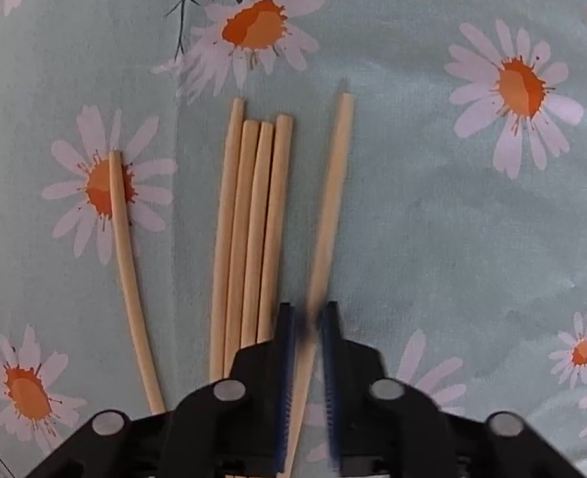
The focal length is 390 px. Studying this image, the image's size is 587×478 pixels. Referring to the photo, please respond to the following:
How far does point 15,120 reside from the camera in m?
0.12

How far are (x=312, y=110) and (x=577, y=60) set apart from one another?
0.12 meters

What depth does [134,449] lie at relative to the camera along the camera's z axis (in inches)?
2.69

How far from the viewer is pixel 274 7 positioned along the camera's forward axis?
11.8 centimetres

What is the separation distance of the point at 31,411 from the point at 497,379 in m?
0.20

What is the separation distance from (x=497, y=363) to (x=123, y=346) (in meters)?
0.14

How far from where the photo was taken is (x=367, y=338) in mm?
131

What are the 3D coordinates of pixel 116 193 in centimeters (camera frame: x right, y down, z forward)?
(-6.0, -1.5, 12.2)

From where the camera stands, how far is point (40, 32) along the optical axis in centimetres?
11.8

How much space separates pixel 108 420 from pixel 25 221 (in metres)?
0.10

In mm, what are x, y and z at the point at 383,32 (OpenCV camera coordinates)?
(31, -71, 119)

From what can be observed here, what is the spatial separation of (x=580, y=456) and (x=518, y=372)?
0.08m

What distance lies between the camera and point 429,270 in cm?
12.8

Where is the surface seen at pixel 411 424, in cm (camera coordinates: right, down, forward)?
(2.3, 3.7, 7.0)

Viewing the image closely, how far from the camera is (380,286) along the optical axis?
0.421 feet

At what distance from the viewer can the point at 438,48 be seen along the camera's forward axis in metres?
0.12

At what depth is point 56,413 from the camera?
5.34 inches
